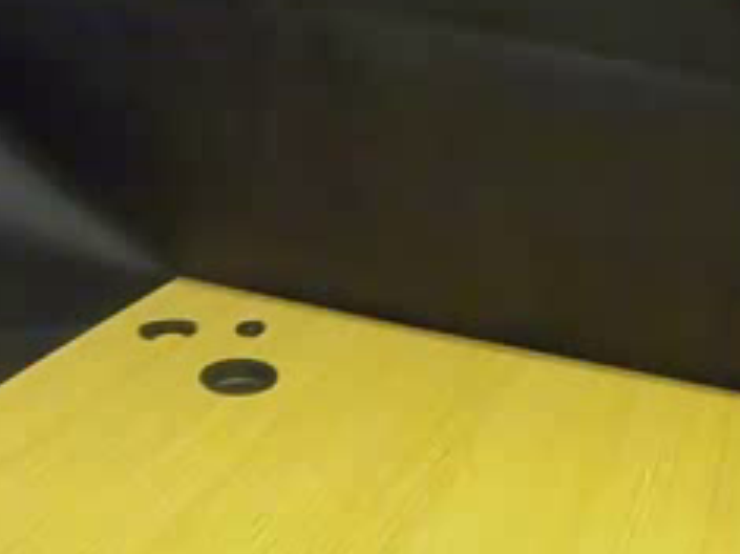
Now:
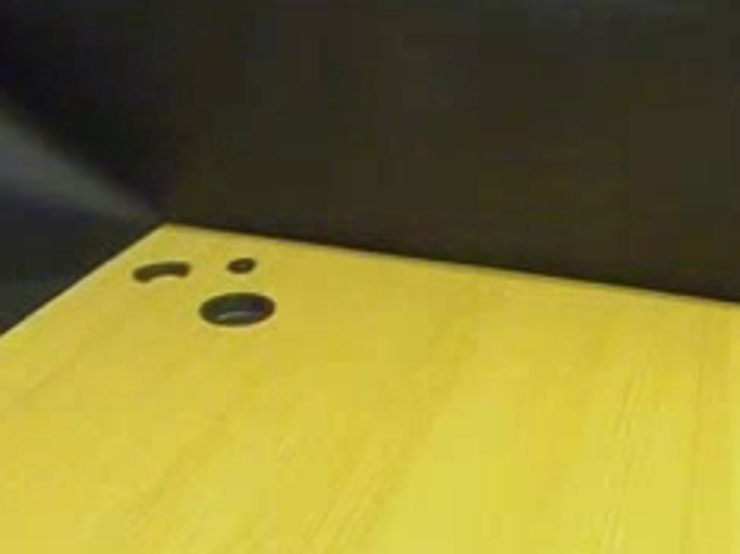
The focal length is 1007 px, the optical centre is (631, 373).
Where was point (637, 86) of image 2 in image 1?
[665, 163]
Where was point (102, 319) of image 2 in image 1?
[105, 373]
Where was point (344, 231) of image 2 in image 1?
[356, 298]
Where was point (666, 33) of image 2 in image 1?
[697, 107]
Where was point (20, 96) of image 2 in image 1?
[31, 138]
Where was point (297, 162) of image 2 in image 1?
[309, 224]
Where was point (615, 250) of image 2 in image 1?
[636, 334]
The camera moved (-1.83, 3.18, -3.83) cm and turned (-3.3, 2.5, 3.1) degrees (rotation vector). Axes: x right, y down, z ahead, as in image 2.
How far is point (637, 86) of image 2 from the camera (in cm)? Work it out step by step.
Match in image 1: (665, 163)
Lens distortion: too large to triangulate
Estimated depth ~ 64.0 cm
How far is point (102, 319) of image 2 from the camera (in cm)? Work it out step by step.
Match in image 1: (105, 373)
Lens distortion: too large to triangulate
Estimated depth ~ 65.4 cm
